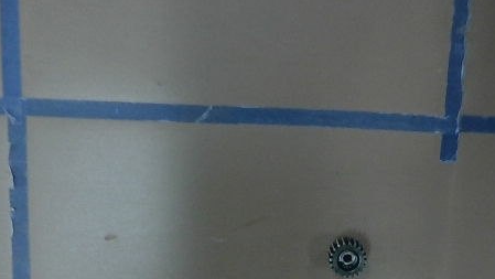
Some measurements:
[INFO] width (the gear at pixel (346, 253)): 2.2 cm
